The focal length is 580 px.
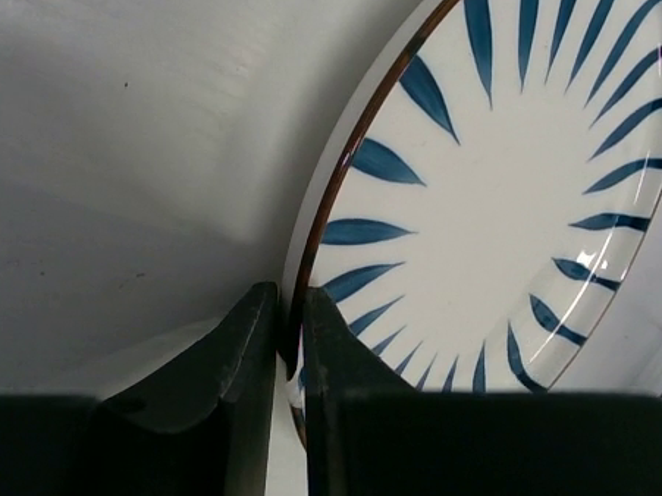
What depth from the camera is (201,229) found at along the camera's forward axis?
125mm

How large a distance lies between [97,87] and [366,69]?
0.064m

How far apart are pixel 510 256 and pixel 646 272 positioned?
0.190m

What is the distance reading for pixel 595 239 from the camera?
10.39 inches

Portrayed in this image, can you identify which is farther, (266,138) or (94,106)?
(266,138)

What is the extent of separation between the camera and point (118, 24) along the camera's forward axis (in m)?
0.096

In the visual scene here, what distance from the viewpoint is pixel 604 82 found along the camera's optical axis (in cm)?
20.8

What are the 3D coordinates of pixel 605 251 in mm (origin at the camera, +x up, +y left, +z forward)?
(-2, -131, 276)

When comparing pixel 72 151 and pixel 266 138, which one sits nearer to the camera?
pixel 72 151

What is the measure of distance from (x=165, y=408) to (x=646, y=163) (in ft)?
0.861

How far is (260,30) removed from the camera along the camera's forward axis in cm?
11.4

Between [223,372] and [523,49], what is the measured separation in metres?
0.131

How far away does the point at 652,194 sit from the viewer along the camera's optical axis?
0.273 m

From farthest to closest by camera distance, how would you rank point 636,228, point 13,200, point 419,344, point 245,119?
point 636,228 → point 419,344 → point 245,119 → point 13,200

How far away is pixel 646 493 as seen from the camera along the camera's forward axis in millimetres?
31

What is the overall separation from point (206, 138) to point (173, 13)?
0.025 metres

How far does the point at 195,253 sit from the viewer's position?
0.419 ft

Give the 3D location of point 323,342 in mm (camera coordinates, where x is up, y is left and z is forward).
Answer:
(-17, 1, 102)

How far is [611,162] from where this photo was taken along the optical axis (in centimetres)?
24.1

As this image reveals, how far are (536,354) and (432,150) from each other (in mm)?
151

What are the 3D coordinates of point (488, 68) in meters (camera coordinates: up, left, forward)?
(0.050, -0.044, 0.159)

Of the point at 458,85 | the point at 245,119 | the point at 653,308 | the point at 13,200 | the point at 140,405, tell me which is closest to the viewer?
the point at 140,405

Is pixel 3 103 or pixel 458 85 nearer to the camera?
pixel 3 103
